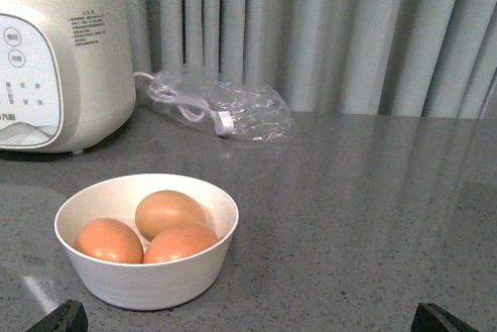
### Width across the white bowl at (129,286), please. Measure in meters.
0.103

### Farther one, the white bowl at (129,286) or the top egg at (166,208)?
top egg

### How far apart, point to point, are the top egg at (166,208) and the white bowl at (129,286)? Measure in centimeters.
7.2

